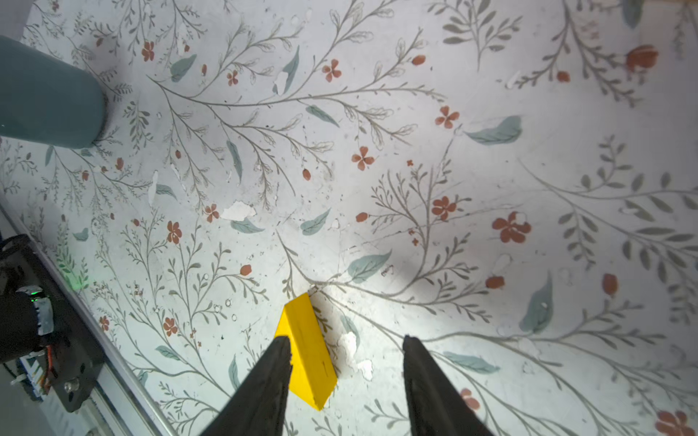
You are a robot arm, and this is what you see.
The axial distance from the jaws to the yellow block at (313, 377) is 26 millimetres.
Measured left/right from the fingertips, the yellow block sits 18 millimetres left.
In tool coordinates, the vertical delta from the gripper's pointing axis to the yellow block is 58 millimetres down.
